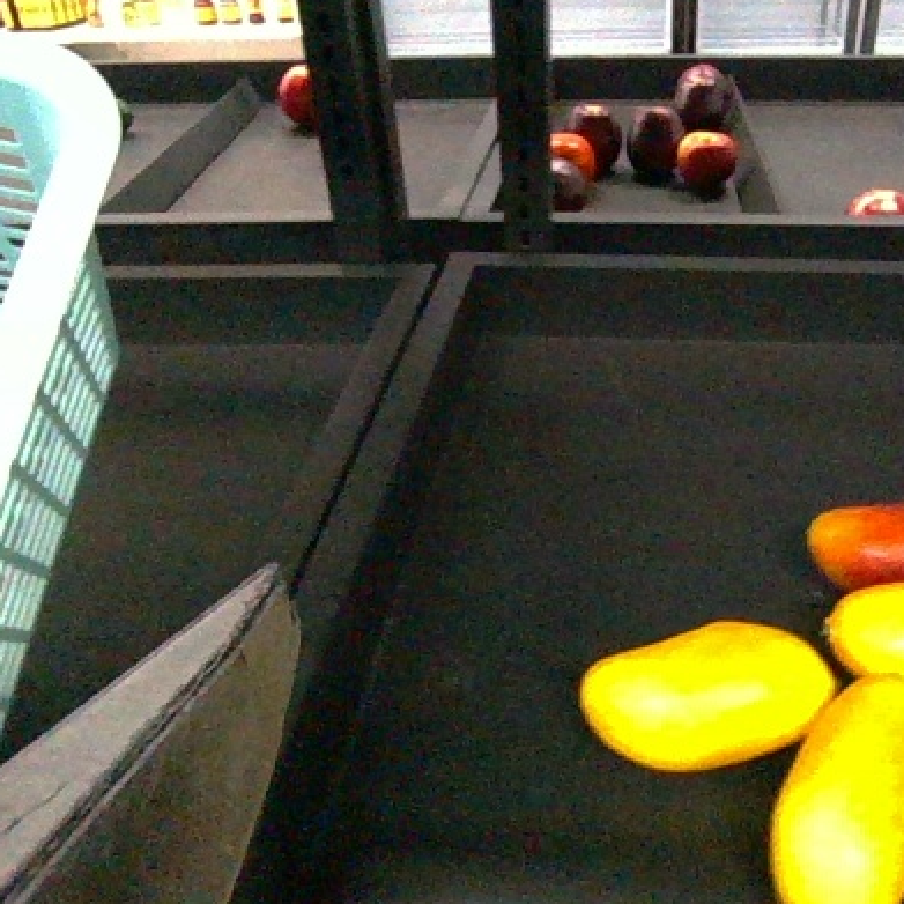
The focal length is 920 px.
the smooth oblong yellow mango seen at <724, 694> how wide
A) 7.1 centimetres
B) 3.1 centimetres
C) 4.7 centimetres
A

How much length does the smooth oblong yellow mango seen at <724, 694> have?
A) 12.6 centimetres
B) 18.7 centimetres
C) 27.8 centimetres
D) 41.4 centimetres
A

